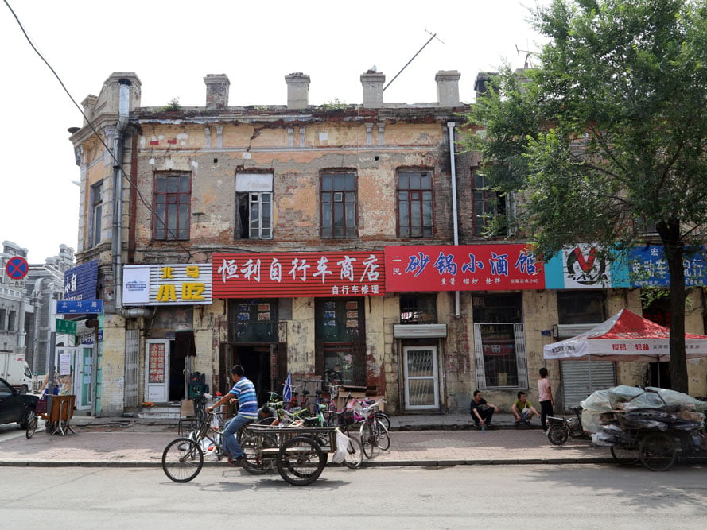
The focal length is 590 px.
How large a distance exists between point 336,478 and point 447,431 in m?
5.99

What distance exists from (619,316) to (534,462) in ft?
14.5

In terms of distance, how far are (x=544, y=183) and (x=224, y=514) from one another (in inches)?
352

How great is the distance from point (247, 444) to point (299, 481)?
115 centimetres

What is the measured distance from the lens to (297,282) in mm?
17075

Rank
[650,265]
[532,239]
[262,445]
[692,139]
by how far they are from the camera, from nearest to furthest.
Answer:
1. [262,445]
2. [692,139]
3. [532,239]
4. [650,265]

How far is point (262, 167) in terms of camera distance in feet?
59.2

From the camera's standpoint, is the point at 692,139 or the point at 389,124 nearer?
the point at 692,139

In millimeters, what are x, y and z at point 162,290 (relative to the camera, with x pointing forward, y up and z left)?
(17082, -741, 5563)

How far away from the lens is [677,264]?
41.3ft

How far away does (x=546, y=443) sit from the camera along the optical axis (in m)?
12.8

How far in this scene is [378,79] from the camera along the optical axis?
61.0 ft

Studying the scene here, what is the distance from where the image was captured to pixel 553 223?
40.7ft

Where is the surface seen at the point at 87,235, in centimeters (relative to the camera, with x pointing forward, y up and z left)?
(1914, 96, 870)

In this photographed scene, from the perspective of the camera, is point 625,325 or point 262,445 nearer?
point 262,445

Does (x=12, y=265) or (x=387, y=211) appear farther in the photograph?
(x=387, y=211)

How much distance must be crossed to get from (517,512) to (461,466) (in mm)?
3766

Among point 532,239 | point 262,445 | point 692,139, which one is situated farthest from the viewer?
point 532,239

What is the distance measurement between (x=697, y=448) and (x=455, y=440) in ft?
16.1

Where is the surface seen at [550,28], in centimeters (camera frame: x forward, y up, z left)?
(1287, 520, -432)

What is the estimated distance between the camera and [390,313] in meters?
17.5

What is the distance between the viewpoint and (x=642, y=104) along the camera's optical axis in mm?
11238

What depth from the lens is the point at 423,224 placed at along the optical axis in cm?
1804
